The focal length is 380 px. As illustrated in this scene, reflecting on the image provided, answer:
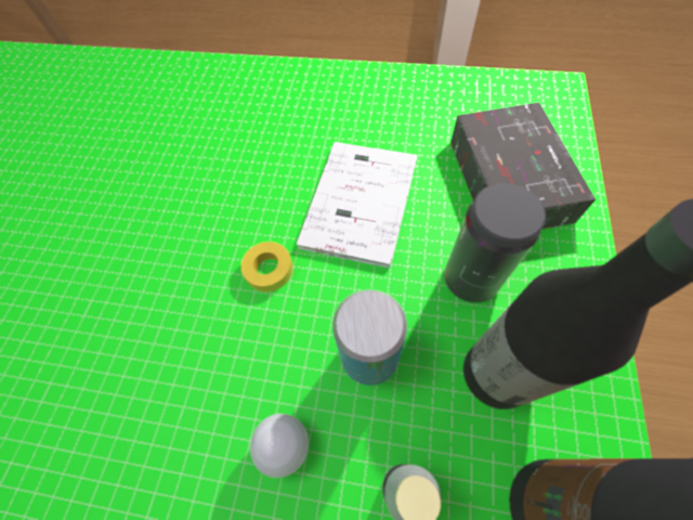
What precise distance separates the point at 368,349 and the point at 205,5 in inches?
96.71

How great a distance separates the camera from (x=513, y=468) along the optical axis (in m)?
0.383

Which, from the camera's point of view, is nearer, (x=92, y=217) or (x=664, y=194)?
(x=92, y=217)

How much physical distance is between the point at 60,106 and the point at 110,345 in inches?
18.87

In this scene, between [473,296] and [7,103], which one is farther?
[7,103]

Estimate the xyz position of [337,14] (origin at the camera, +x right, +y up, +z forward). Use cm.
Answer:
(-4.8, 128.6, 200.9)

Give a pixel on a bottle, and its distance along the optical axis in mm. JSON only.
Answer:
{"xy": [410, 493], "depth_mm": 269}

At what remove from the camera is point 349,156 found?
56.7cm

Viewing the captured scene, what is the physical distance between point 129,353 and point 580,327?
0.468 metres

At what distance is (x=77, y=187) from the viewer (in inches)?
23.03

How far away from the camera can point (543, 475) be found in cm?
32.4

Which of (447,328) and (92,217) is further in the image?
(92,217)

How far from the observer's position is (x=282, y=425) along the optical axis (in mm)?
366

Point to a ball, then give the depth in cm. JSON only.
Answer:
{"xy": [279, 445], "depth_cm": 35.3}

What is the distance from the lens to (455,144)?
0.564 metres

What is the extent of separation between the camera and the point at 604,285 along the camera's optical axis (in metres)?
0.206

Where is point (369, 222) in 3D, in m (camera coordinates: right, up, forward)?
(0.031, 0.050, 0.512)

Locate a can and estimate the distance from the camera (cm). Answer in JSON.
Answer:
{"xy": [369, 336], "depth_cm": 32.9}

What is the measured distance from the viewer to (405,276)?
48.6cm

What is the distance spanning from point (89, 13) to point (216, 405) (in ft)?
8.683

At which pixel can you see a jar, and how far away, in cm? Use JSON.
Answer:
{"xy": [493, 241], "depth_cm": 34.4}
